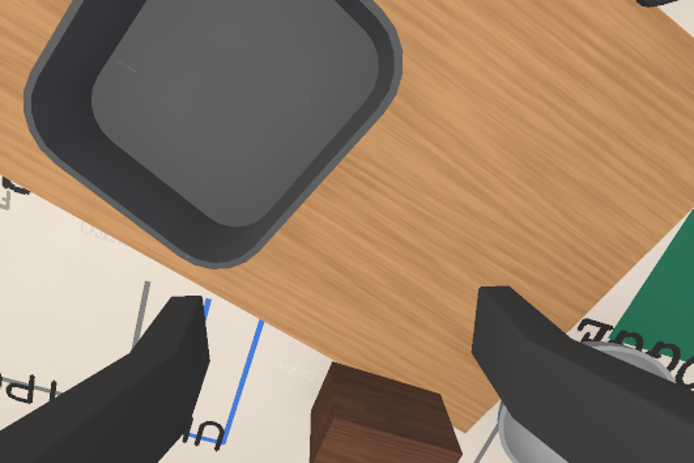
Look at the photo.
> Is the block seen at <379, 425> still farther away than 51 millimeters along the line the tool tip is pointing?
Yes
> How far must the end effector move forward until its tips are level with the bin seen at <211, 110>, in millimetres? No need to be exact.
Approx. 126 millimeters
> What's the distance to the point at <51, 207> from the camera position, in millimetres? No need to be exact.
Approx. 255 millimeters
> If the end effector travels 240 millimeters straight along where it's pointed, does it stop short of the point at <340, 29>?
No
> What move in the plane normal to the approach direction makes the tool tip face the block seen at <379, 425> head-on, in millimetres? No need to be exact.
Right by 32 millimeters, down by 114 millimeters
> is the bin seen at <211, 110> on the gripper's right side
No
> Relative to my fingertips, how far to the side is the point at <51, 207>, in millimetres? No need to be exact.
Left by 158 millimeters
